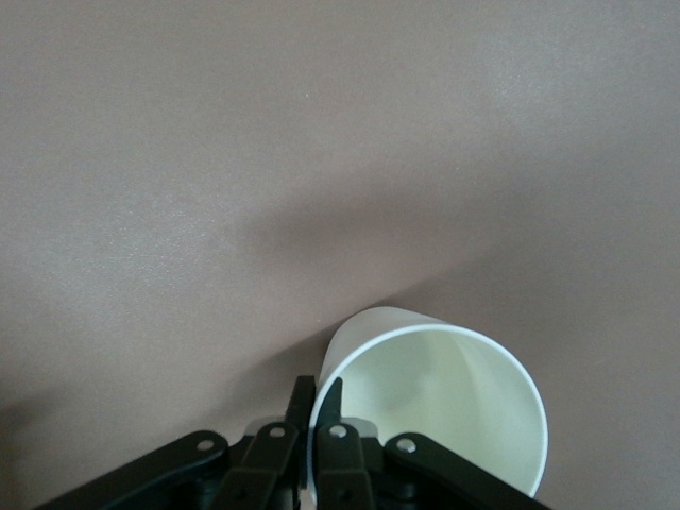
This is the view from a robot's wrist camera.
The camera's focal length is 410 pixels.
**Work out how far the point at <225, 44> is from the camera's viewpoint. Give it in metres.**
0.19

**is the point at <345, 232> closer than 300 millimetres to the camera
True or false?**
True

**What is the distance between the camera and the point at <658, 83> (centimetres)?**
21

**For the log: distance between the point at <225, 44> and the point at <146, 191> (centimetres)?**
8

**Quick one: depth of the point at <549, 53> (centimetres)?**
21

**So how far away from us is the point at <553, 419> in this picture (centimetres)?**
22

